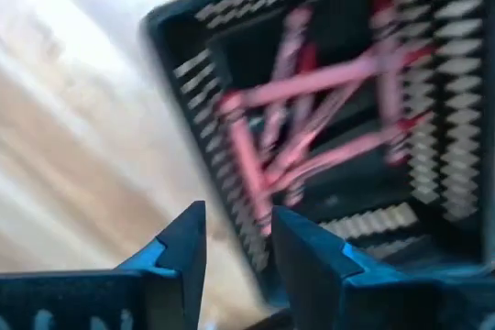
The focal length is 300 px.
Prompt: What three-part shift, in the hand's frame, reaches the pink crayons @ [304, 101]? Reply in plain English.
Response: 0.032 meters right, 0.034 meters up and 0.054 meters forward, relative to the hand.

